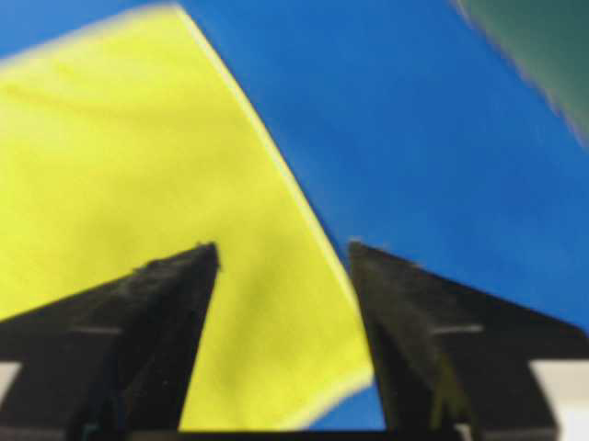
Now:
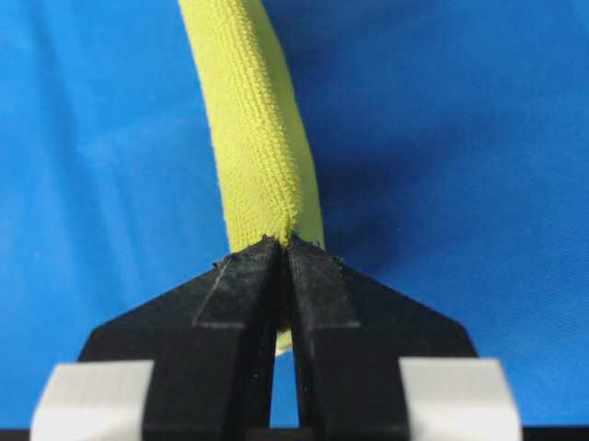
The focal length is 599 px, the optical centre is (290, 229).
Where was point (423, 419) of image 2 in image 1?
on the gripper
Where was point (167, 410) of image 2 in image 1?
on the gripper
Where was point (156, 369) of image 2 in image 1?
on the gripper
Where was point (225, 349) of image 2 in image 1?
on the gripper
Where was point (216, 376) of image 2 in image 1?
on the gripper
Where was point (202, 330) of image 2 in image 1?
on the gripper
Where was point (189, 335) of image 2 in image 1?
on the gripper
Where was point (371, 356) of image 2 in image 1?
on the gripper
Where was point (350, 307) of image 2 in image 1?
on the gripper
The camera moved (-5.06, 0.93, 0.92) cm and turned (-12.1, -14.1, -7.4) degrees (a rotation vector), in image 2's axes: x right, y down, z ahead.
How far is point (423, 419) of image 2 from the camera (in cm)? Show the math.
Match in image 1: it moves with the camera, so can't triangulate
Depth ≈ 7.6 cm
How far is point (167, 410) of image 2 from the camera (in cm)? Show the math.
Match in image 1: it moves with the camera, so can't triangulate
Depth ≈ 7.6 cm
